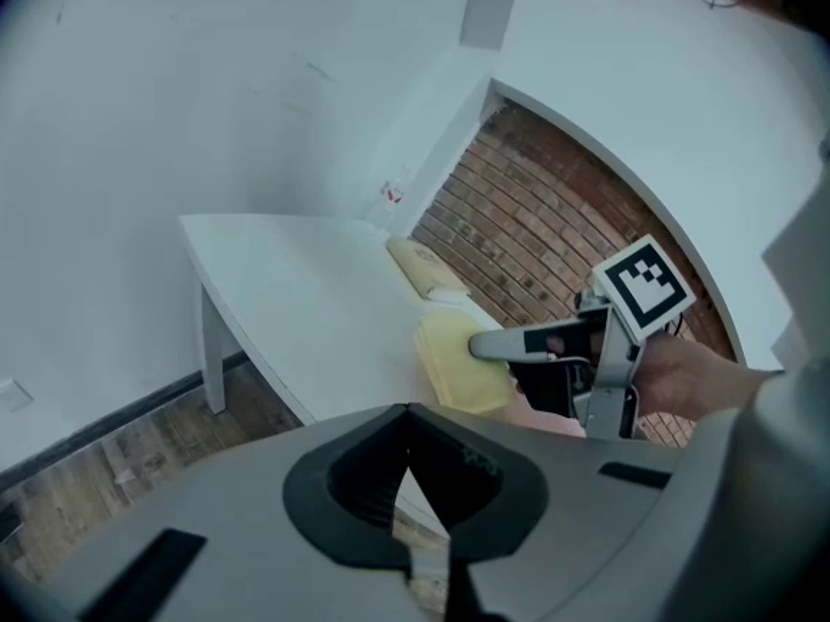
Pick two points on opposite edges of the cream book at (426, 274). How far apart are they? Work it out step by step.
Real span ≈ 25.4 cm
Endpoints: (390, 238), (456, 304)
Apparent span = √((456 - 390)² + (304 - 238)²) = 93 px
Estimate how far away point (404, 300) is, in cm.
44.3
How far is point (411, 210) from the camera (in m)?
0.825
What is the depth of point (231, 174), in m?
0.338
